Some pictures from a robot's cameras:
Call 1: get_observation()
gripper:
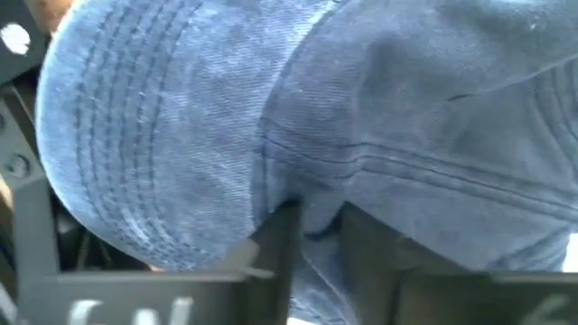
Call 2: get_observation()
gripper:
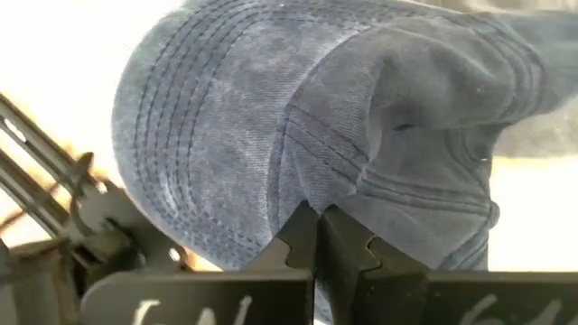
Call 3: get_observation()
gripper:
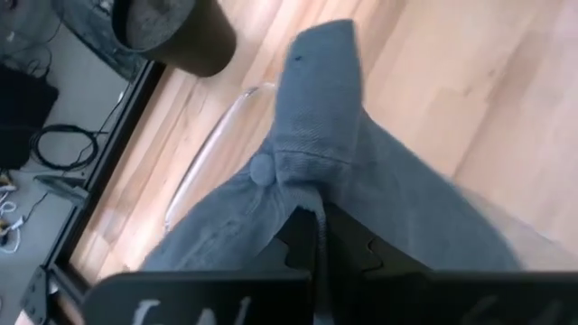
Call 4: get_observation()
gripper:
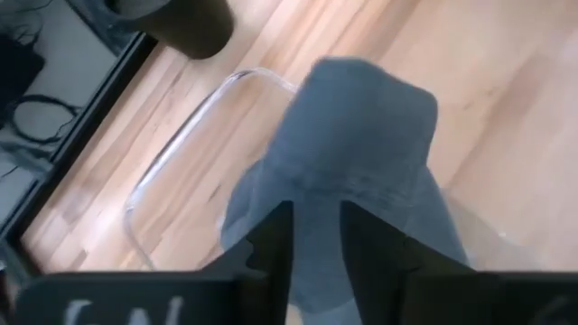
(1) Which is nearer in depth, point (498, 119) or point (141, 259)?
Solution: It's point (498, 119).
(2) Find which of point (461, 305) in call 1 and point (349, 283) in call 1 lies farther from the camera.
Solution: Point (349, 283) in call 1, it's more distant.
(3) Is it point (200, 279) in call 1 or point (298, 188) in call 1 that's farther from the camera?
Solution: point (298, 188) in call 1
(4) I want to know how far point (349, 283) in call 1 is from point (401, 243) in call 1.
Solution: ~0.029 m
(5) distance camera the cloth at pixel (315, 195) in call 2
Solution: Roughly 0.113 m from the viewpoint.
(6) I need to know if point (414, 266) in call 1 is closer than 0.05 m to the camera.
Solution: Nope
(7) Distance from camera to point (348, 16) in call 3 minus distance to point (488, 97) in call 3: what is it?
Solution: About 0.063 m further away.
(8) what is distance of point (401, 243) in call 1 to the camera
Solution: About 0.072 m.
